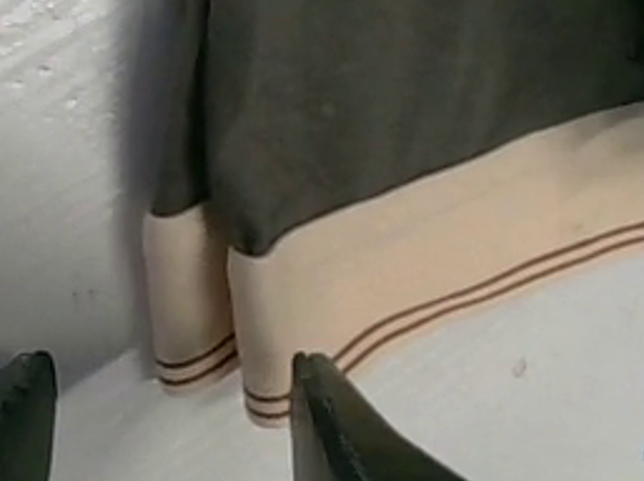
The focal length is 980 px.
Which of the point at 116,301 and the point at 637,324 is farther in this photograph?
the point at 637,324

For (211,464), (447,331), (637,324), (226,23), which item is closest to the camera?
(226,23)

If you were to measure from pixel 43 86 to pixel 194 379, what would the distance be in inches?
2.39

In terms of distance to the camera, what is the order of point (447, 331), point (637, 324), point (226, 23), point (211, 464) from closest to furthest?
point (226, 23) < point (211, 464) < point (447, 331) < point (637, 324)

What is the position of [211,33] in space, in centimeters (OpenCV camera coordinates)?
(-1.6, -3.1, 14.3)

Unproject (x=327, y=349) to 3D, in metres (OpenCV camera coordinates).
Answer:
(0.000, 0.019, 0.176)

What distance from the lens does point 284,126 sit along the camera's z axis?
0.153m

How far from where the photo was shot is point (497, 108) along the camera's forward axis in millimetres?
182

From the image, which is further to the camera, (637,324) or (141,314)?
(637,324)

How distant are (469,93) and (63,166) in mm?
75

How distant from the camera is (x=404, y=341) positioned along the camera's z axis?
0.193 m

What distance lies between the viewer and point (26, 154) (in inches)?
5.39

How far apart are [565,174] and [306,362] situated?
0.084 metres

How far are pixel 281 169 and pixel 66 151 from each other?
3.4 centimetres

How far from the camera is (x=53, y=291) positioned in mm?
148

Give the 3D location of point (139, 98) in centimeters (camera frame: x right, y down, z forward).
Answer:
(-2.8, -2.1, 14.5)

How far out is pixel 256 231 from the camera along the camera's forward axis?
0.155 metres

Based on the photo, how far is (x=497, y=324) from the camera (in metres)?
0.223

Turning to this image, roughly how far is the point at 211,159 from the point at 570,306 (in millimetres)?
121

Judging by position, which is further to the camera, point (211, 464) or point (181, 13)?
point (211, 464)

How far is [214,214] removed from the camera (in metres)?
0.154

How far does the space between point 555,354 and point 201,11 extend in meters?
0.137

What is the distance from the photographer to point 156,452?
0.174m
